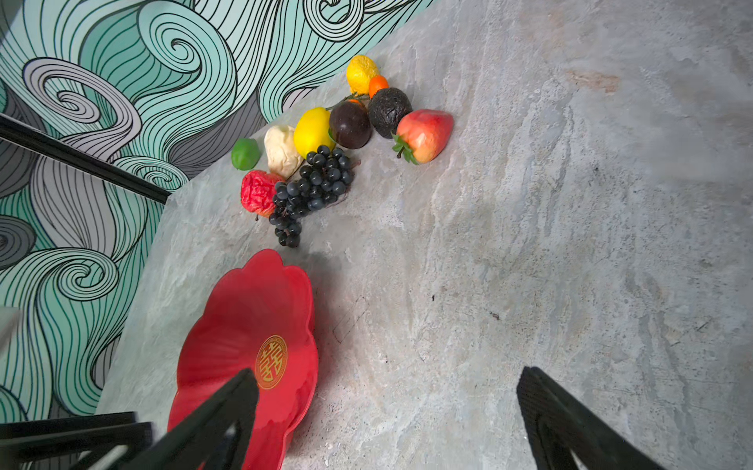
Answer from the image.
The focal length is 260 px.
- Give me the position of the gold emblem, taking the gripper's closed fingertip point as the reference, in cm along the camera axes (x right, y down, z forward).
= (-14.5, 9.5, 25.0)
